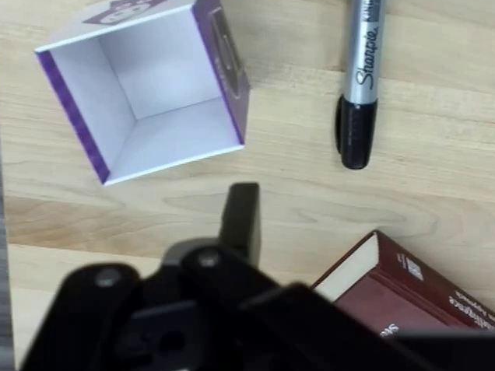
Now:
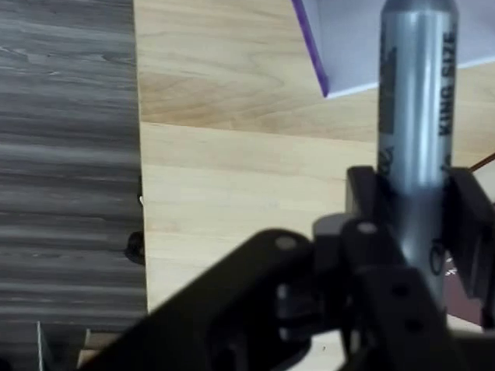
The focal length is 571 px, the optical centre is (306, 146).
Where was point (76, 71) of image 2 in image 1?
hidden
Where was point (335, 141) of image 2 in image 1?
hidden
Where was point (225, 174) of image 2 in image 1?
hidden
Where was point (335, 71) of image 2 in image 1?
[118, 167]
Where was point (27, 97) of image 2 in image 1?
out of view
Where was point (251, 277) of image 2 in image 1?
on the gripper
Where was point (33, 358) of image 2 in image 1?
out of view
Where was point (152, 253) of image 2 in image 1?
out of view
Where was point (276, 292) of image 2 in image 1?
on the gripper
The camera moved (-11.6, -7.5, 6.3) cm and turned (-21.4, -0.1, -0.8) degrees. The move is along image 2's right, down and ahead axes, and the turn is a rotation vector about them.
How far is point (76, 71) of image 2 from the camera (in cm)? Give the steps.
Same point in image 1: hidden, so can't triangulate
Depth by eye ≈ 148.9 cm
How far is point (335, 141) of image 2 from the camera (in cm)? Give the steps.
Same point in image 1: hidden, so can't triangulate
Depth by eye ≈ 37.9 cm
